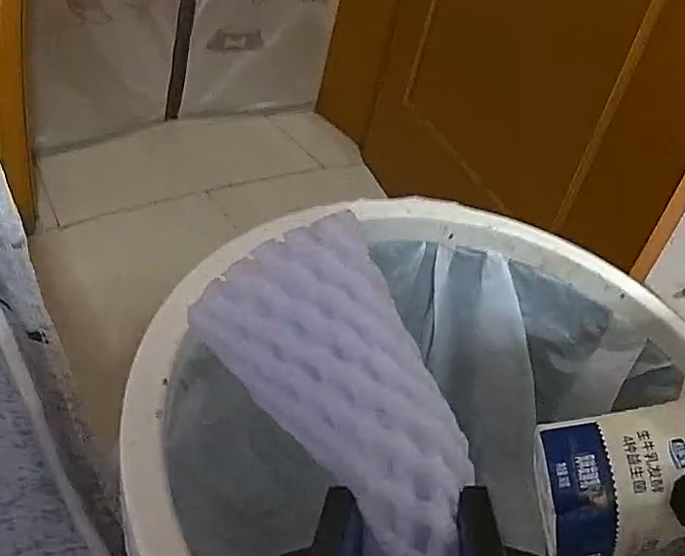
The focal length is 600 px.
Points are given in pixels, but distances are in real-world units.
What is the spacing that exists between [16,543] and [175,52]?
131.8 centimetres

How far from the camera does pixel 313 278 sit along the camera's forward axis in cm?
13.2

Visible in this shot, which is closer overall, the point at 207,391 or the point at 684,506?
the point at 684,506

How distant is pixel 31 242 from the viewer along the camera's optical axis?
99.7cm

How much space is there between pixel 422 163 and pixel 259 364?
3.514 ft

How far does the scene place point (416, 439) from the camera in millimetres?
112

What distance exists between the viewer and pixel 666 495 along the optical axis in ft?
0.486

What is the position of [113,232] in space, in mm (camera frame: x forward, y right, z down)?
(1061, -428, -92)

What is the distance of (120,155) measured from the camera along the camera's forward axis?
1.263m

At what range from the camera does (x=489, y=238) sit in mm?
275

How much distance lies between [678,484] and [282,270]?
12.5cm

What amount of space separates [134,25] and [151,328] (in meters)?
1.203

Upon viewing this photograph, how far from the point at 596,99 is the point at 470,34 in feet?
1.115

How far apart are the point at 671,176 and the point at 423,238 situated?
1.562 feet

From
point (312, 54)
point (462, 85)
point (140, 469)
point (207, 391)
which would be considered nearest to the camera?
point (140, 469)

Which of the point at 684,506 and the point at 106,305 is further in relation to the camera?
the point at 106,305

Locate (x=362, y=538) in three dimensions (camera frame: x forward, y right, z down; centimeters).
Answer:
(10.9, 0.3, 5.1)

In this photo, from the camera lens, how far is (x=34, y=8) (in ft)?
3.277

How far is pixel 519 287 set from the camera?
28.0 cm

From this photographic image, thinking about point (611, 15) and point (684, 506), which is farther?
point (611, 15)

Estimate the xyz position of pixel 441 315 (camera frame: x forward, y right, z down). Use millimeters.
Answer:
(285, 48, 18)

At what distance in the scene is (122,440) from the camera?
14.8 centimetres

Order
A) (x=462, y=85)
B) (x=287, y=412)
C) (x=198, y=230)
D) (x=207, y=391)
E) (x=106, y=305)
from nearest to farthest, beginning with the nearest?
1. (x=287, y=412)
2. (x=207, y=391)
3. (x=106, y=305)
4. (x=462, y=85)
5. (x=198, y=230)
